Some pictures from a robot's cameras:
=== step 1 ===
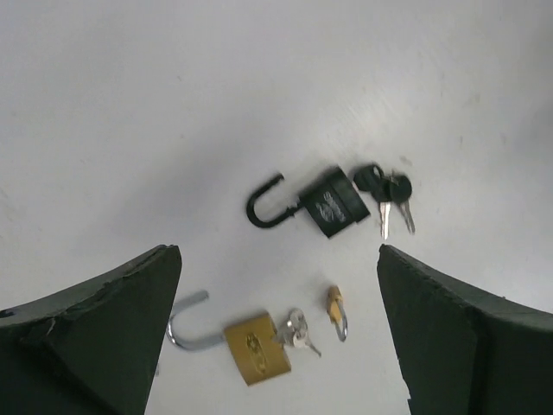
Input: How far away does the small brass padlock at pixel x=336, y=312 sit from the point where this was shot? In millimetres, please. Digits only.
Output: 335
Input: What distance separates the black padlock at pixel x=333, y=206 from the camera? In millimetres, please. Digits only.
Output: 313
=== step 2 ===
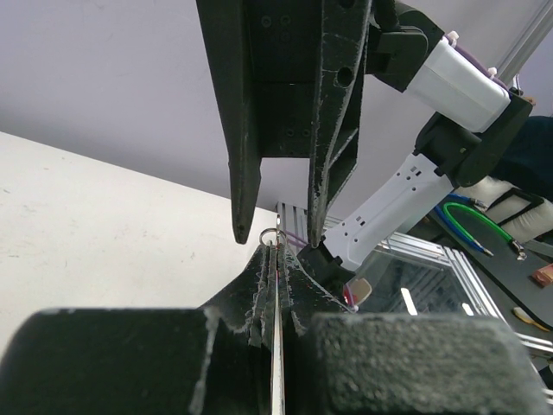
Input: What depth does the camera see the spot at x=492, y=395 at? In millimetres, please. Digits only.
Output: 29
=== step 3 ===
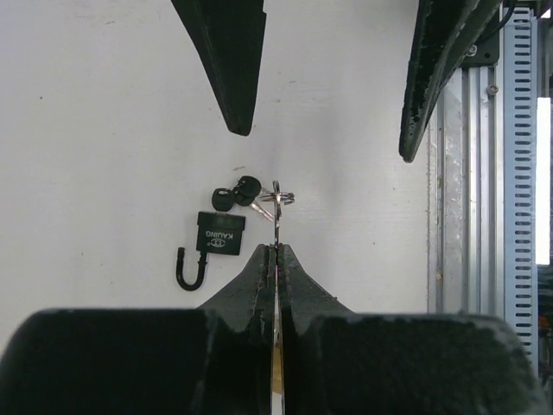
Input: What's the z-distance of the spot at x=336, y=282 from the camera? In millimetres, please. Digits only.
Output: 413
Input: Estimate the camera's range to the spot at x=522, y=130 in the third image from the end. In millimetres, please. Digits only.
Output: 327
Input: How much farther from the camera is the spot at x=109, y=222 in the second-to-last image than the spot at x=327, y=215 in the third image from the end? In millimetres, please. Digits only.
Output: 287
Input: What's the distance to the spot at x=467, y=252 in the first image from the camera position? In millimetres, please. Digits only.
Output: 346
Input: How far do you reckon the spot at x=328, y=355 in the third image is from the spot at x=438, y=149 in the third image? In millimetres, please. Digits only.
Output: 436
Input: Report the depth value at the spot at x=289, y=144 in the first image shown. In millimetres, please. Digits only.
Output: 332
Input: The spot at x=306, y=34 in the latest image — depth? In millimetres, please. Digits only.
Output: 427
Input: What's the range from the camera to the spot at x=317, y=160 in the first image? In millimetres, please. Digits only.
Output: 334
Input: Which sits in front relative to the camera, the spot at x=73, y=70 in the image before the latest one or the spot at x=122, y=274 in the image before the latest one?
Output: spot at x=122, y=274 in the image before the latest one
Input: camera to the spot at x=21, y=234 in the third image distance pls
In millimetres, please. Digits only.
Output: 447
